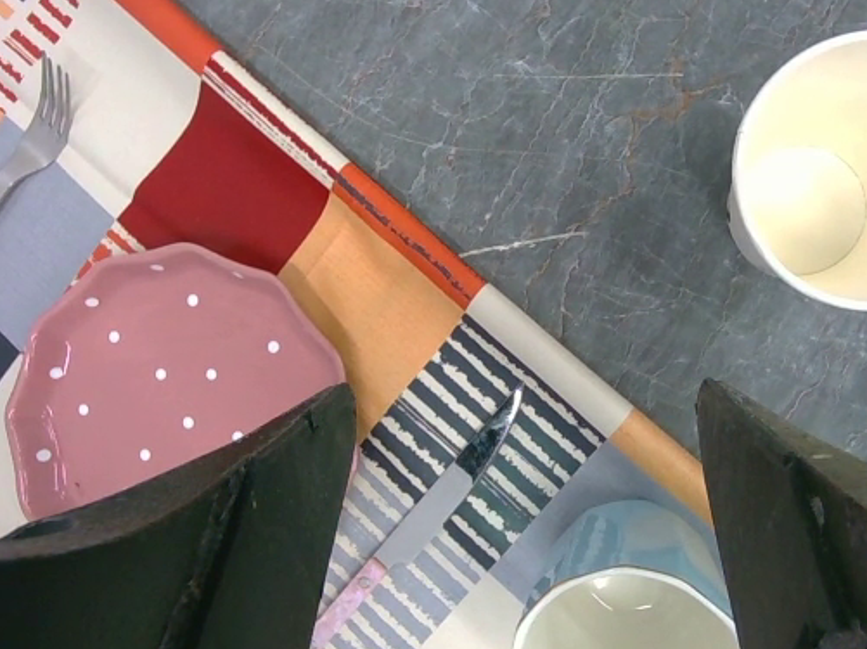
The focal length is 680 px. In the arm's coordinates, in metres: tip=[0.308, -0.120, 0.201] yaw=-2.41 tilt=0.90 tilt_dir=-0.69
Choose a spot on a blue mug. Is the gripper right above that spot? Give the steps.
Blue mug: at (635, 559)
Where the gripper would land: (599, 350)
Gap right in the picture ≈ 0.021 m
Gap up in the picture ≈ -0.067 m
Picture right, in the arm's axes = (cos(yaw), sin(yaw)) = (cos(-2.41), sin(-2.41)) = (-0.744, -0.668)
Picture up, in the arm's axes = (-sin(yaw), cos(yaw)) = (0.668, -0.744)
Move = gap right * picture right + gap up * picture up = 0.021 * (-0.744, -0.668) + (-0.067) * (0.668, -0.744) = (-0.060, 0.036) m
New position = tip + move = (0.308, -0.120) + (-0.060, 0.036) = (0.248, -0.084) m
Distance to move = sqrt((-0.060)^2 + 0.036^2) = 0.070 m
Lined up (within 0.02 m)? 0.070 >= 0.02, so no
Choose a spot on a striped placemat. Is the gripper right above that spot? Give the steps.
Striped placemat: at (211, 179)
Where the gripper would land: (599, 350)
Gap right in the picture ≈ -0.205 m
Gap up in the picture ≈ 0.091 m
Picture right, in the arm's axes = (cos(yaw), sin(yaw)) = (cos(-2.41), sin(-2.41)) = (-0.744, -0.668)
Picture up, in the arm's axes = (-sin(yaw), cos(yaw)) = (0.668, -0.744)
Move = gap right * picture right + gap up * picture up = -0.205 * (-0.744, -0.668) + 0.091 * (0.668, -0.744) = (0.213, 0.069) m
New position = tip + move = (0.308, -0.120) + (0.213, 0.069) = (0.521, -0.051) m
Distance to move = sqrt(0.213^2 + 0.069^2) = 0.224 m
Lined up (within 0.02 m)? 0.224 >= 0.02, so no
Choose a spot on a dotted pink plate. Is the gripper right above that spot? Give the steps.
Dotted pink plate: at (144, 369)
Where the gripper would land: (599, 350)
Gap right in the picture ≈ -0.242 m
Gap up in the picture ≈ -0.011 m
Picture right, in the arm's axes = (cos(yaw), sin(yaw)) = (cos(-2.41), sin(-2.41)) = (-0.744, -0.668)
Picture up, in the arm's axes = (-sin(yaw), cos(yaw)) = (0.668, -0.744)
Move = gap right * picture right + gap up * picture up = -0.242 * (-0.744, -0.668) + (-0.011) * (0.668, -0.744) = (0.173, 0.170) m
New position = tip + move = (0.308, -0.120) + (0.173, 0.170) = (0.481, 0.050) m
Distance to move = sqrt(0.173^2 + 0.170^2) = 0.243 m
Lined up (within 0.02 m)? 0.243 >= 0.02, so no
